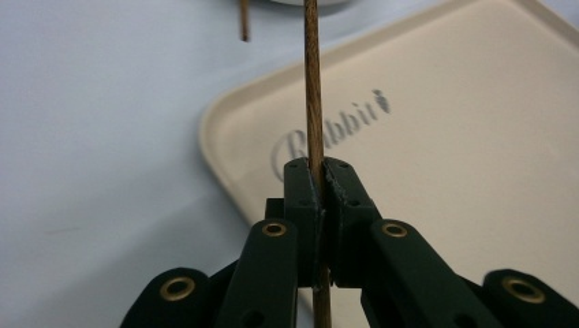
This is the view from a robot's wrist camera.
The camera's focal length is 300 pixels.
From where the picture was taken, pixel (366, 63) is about 8.9 inches away.
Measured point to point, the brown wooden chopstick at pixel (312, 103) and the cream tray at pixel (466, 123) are 6.5 inches apart.
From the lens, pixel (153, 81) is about 7.2 inches away.
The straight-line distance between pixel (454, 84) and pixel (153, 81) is 8.8 inches.
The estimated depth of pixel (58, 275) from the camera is 5.0 inches.
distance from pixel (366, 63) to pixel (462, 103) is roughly 3.2 inches
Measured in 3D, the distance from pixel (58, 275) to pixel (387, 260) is 5.6 inches.
